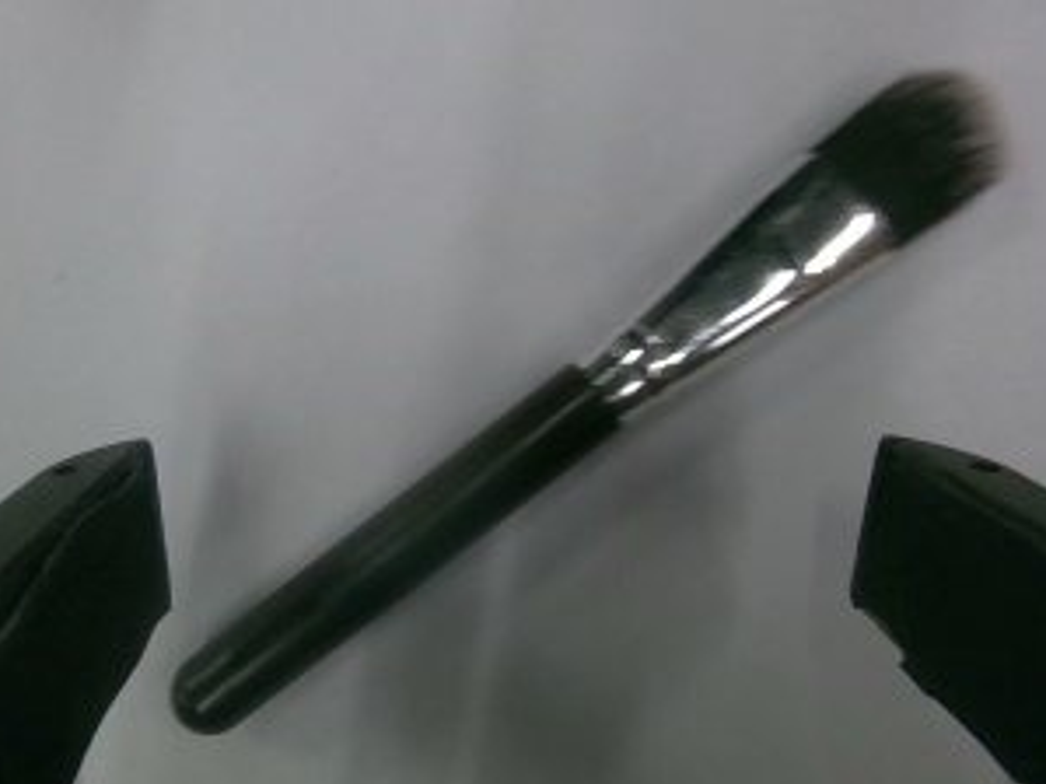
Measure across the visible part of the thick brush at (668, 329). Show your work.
Real size ≈ 14.5 cm
Endpoints: (171, 685), (980, 107)
Size in the image = sqrt((980 - 171)^2 + (685 - 107)^2) = 994 px
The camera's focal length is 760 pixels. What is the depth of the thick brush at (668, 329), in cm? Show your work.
Depth = focal length * real size / size in the image = 760 * 14.5 / 994 = 11.1 cm
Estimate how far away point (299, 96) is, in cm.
11.3
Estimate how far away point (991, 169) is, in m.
0.110
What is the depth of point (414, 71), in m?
0.113
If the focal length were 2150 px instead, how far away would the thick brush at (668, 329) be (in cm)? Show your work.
Depth = focal length * real size / size in the image = 2150 * 14.5 / 994 = 31.4 cm
